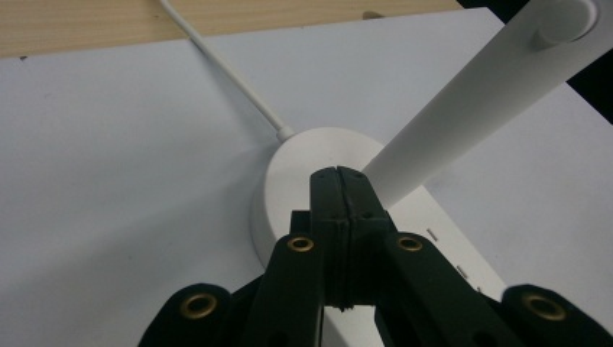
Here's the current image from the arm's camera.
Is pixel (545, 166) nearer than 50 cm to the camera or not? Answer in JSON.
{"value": true}
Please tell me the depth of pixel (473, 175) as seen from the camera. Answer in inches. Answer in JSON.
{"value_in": 10.3}
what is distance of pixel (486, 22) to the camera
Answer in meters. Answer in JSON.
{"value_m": 0.461}
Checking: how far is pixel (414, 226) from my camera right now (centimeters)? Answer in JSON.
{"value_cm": 16.8}
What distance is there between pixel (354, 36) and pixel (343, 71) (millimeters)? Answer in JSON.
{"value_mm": 60}
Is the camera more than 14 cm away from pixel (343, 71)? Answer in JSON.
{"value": true}
